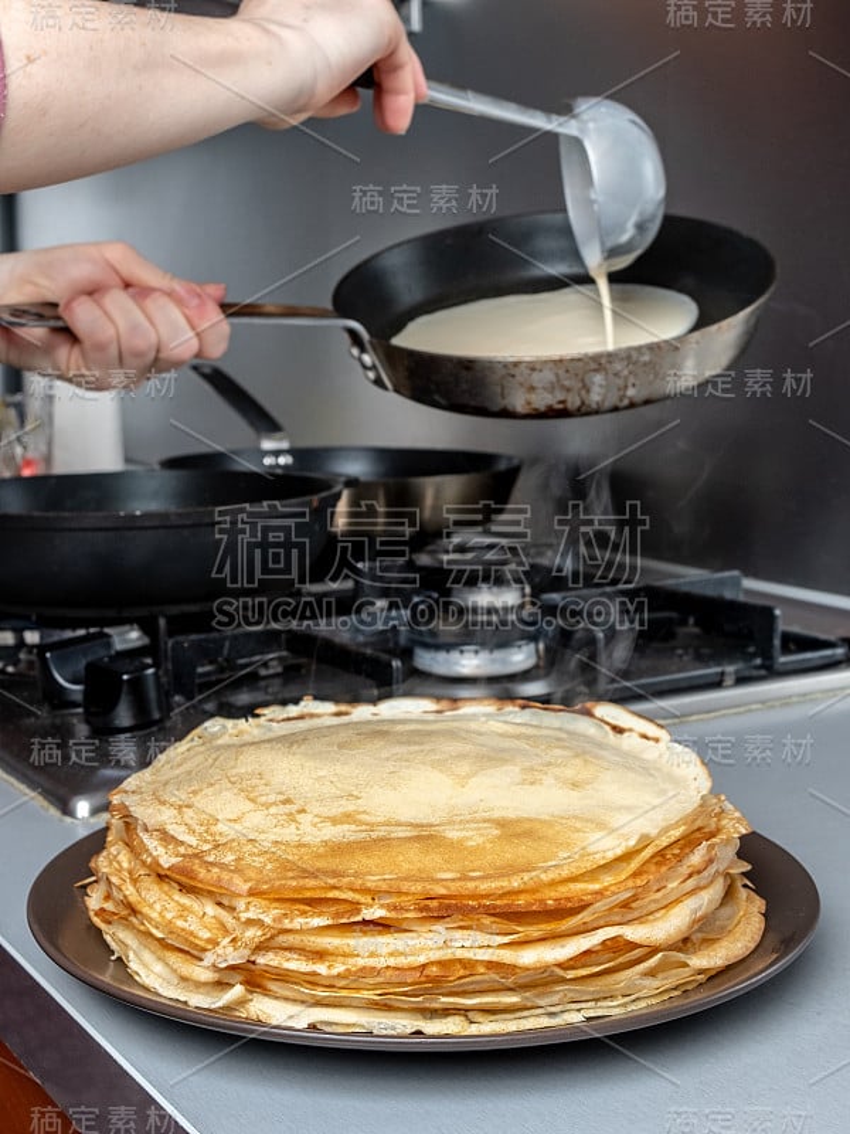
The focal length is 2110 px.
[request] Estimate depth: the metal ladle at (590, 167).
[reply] 115.8cm
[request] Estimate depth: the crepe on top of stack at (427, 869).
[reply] 77.5cm
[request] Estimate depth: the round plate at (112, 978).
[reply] 78.3cm
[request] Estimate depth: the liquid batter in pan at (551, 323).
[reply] 116.1cm
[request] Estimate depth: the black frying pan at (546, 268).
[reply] 125.6cm
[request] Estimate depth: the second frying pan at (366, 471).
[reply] 149.9cm
